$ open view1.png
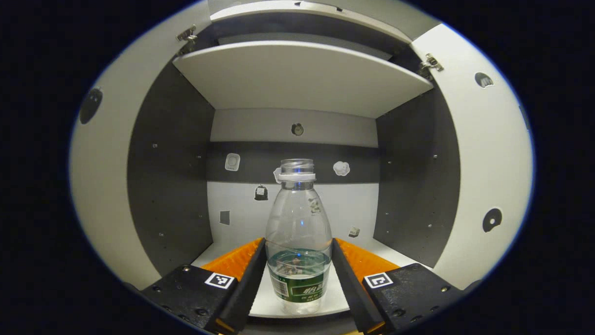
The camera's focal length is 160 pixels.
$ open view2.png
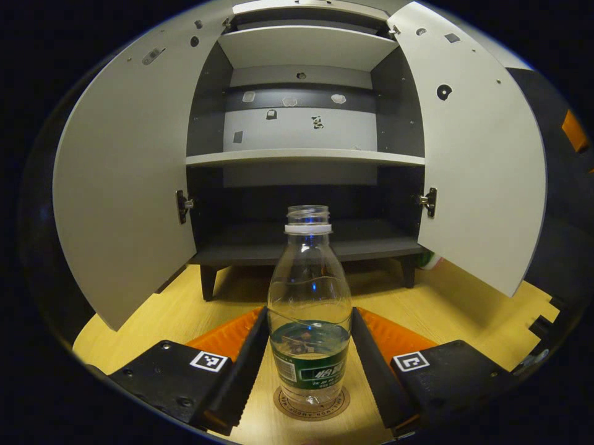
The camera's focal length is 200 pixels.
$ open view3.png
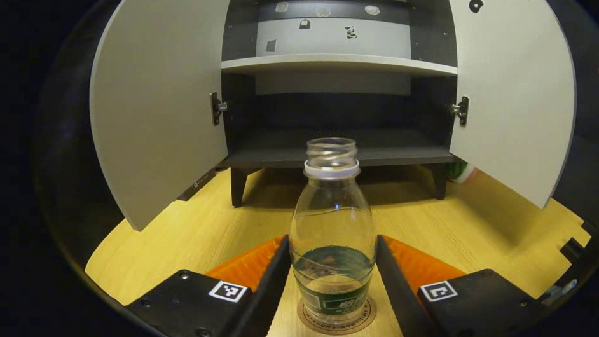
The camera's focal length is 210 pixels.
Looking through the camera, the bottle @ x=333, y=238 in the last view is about 4.2 inches away.
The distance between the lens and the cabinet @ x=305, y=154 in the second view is 11.9 inches.
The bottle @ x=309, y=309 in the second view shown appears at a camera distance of 3.9 inches.
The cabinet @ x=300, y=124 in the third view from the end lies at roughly 15.8 inches from the camera.
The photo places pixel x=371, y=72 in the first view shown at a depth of 8.3 inches.
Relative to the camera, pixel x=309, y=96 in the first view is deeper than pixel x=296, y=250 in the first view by 9.0 inches.
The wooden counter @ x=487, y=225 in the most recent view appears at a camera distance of 10.3 inches.
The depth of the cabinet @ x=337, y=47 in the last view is 19.6 inches.
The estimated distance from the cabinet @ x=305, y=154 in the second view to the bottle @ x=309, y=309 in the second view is 10.6 inches.
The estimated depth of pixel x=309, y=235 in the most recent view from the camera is 4.4 inches.
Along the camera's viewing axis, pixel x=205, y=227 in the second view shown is 15.7 inches out.
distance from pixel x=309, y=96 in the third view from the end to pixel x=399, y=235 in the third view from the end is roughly 17.7 inches
